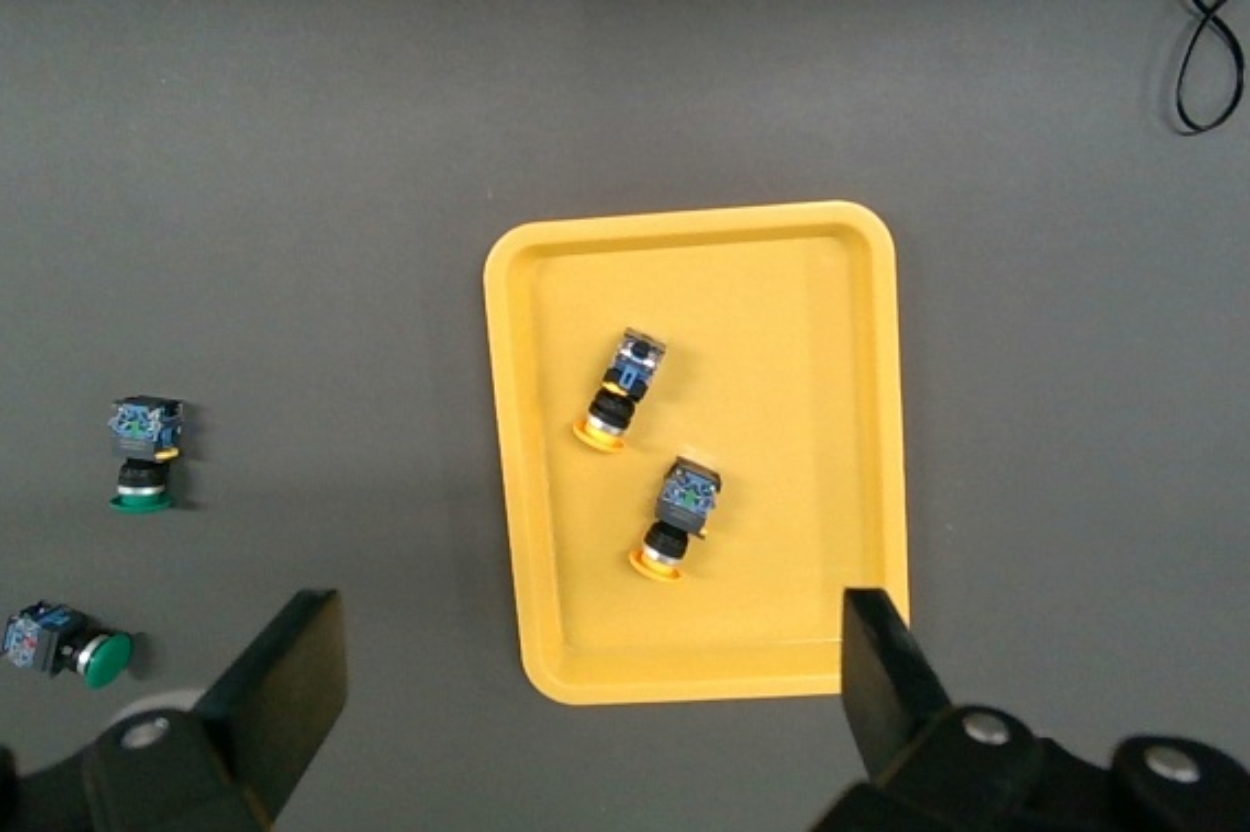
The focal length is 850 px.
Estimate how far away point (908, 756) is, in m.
0.103
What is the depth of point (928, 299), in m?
0.576
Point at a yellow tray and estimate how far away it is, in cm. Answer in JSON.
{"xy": [769, 304], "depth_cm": 58.0}
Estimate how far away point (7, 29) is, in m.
0.591
